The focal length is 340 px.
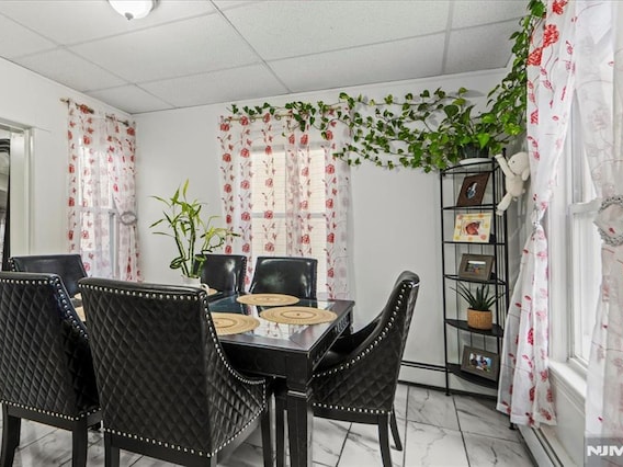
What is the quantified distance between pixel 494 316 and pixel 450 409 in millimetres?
786

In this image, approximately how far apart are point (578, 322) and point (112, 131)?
398 centimetres

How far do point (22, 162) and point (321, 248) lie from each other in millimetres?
2628

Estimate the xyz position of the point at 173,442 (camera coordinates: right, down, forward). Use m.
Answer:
(-0.51, 0.78, 1.26)

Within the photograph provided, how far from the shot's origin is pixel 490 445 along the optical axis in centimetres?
203

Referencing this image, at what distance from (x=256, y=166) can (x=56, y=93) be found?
1807mm

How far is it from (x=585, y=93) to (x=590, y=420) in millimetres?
1085

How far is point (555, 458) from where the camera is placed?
1.65 metres

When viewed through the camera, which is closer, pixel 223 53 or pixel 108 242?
pixel 223 53

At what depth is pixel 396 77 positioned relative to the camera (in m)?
2.89

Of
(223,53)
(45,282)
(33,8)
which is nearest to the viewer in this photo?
(45,282)

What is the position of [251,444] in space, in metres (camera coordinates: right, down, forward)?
(-0.35, 1.22, 1.98)

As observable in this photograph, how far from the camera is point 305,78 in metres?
2.88

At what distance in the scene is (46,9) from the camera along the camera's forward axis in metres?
1.92

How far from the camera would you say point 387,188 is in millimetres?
2991

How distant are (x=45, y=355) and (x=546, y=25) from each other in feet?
8.57

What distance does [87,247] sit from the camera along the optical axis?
10.3ft

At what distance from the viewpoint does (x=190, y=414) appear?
3.99ft

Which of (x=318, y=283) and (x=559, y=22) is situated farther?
(x=318, y=283)

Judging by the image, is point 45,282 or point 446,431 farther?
point 446,431

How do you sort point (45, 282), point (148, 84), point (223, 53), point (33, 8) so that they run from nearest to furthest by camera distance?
point (45, 282)
point (33, 8)
point (223, 53)
point (148, 84)

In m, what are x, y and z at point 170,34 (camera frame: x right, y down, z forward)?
(-0.92, -1.29, 2.20)

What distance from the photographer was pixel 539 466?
180cm
